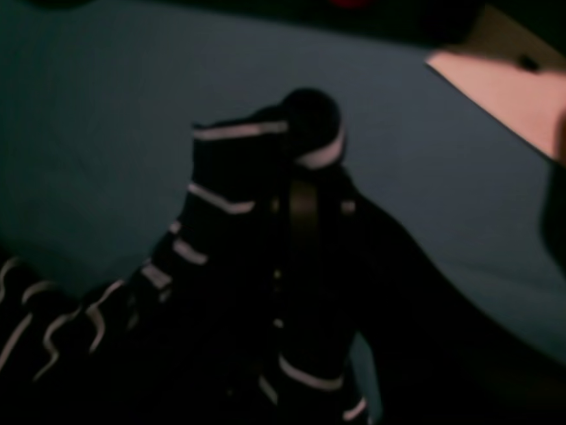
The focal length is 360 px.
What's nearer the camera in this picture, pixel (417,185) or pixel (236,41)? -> pixel (417,185)
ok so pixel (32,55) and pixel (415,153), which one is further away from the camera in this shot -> pixel (32,55)
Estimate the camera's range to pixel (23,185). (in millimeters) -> about 258 millimetres
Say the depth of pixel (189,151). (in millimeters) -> about 255 millimetres
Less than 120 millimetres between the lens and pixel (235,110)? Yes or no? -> no
